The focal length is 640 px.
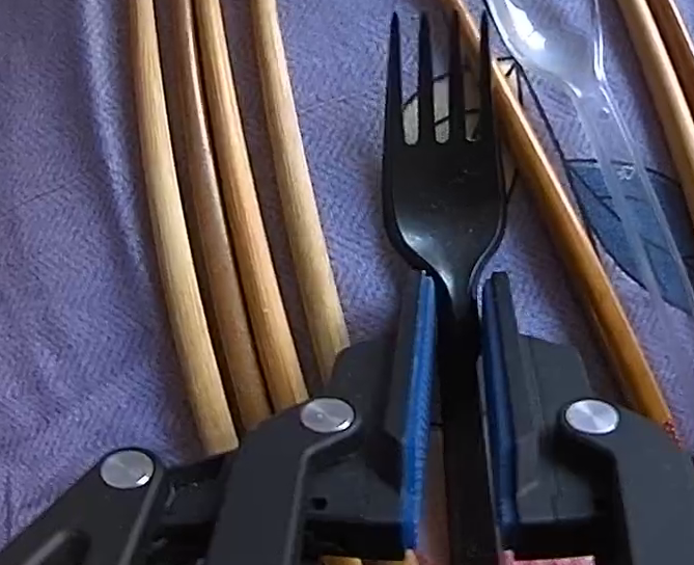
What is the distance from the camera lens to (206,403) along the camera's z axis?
0.128 metres

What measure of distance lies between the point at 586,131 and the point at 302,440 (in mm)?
95

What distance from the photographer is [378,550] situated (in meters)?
0.076

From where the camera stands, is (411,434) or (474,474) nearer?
(411,434)

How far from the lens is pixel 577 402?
8.2 centimetres

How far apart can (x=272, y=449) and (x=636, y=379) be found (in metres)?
0.084

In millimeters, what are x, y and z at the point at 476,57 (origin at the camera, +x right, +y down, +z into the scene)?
(28, -49, 132)

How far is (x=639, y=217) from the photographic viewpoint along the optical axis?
131 mm

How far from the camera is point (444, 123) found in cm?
13.1

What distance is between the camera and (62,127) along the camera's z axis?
136 millimetres

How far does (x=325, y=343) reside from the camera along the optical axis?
5.05 inches

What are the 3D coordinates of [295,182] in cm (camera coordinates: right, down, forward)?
(-1.1, -2.0, 13.1)

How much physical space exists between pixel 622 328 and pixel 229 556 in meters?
0.096

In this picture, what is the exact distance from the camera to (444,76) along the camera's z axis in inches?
5.24

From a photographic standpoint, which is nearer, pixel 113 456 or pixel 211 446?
pixel 113 456

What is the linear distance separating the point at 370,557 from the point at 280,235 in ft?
0.244

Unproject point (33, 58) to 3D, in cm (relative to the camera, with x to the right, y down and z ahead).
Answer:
(-7.9, -4.9, 13.6)

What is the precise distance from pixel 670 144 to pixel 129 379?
132mm

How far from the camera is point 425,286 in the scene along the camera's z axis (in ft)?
0.386

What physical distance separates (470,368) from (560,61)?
7.2cm
